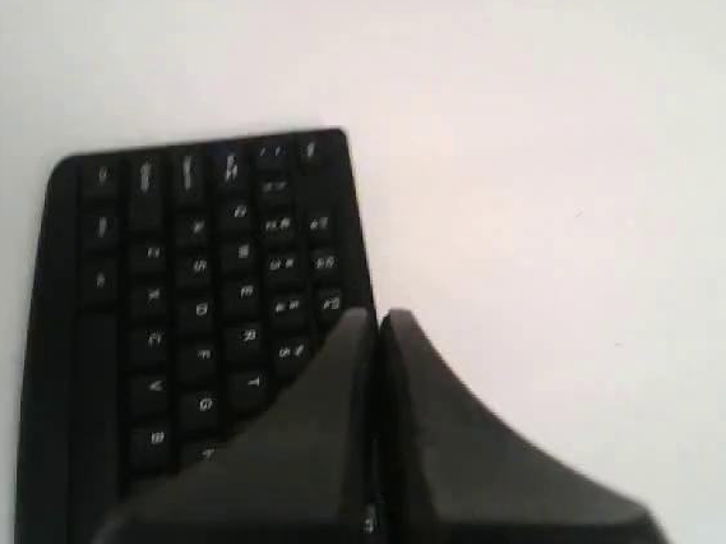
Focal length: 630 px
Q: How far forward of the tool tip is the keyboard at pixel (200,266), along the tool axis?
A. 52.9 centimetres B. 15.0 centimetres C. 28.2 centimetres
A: B
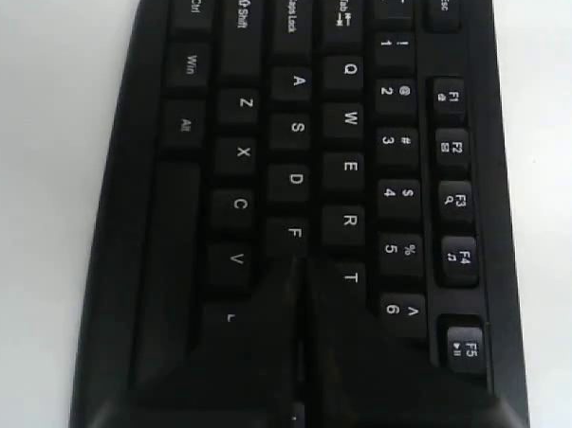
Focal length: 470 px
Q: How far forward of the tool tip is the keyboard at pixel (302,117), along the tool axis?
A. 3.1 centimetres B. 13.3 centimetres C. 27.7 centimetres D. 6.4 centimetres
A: D
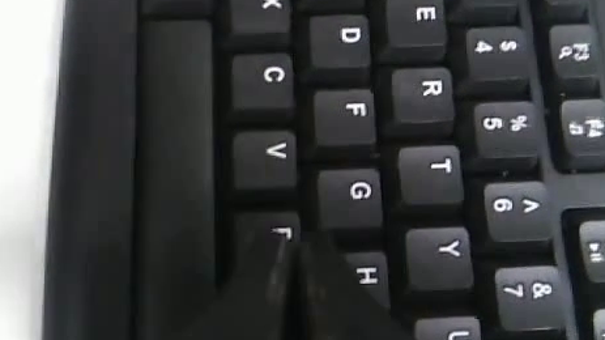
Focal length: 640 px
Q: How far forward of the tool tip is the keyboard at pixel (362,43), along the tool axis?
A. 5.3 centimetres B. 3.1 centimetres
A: A
